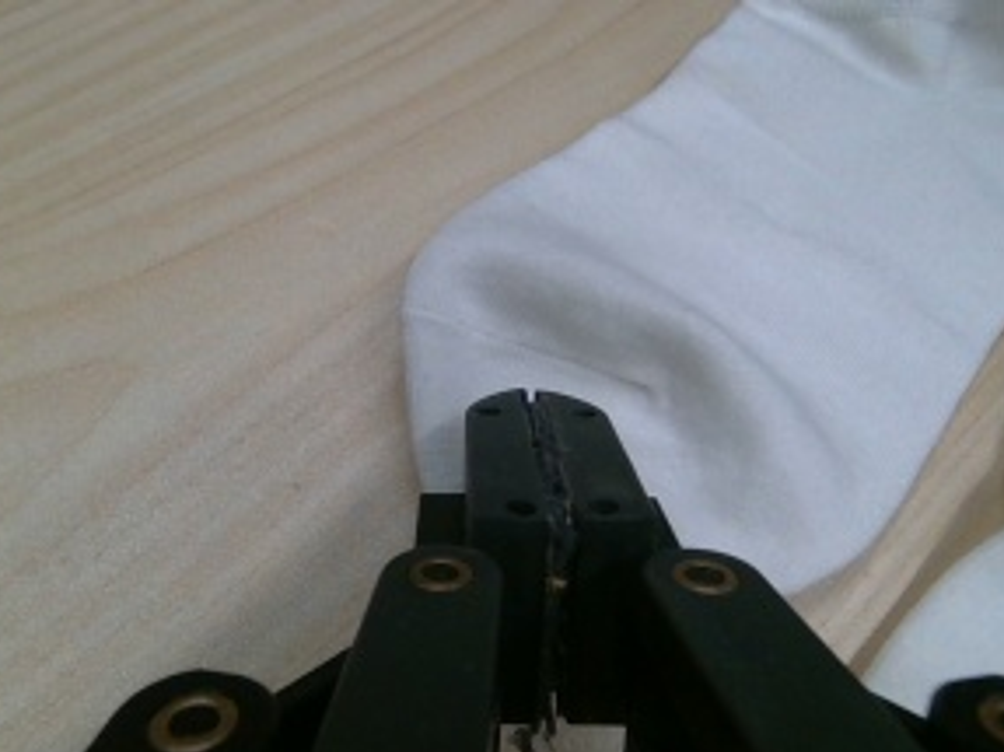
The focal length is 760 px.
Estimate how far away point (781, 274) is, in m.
0.139
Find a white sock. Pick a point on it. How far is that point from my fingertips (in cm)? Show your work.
Where the fingertips would meet: pixel (530, 470), depth ≈ 11.4 cm
White sock: pixel (750, 274), depth ≈ 13.8 cm
Forward = object depth − fingertip depth = 13.8 − 11.4 = 2.4 cm
Right of the fingertips ≈ 4.2 cm
Down from the fingertips ≈ -3.4 cm
Straight-line distance = √(forward² + right² + down²) = √(2.4² + 4.2² + (-3.4)²) = 5.9 cm
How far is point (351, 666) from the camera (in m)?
0.059
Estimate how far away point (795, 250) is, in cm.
14.3
